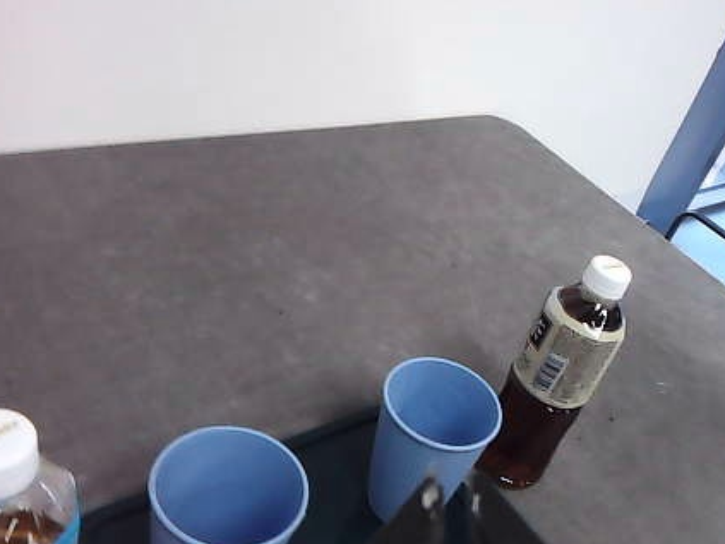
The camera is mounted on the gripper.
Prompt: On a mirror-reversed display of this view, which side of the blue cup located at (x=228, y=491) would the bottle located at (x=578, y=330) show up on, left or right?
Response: Left.

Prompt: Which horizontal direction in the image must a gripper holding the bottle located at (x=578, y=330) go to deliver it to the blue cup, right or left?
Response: Left.

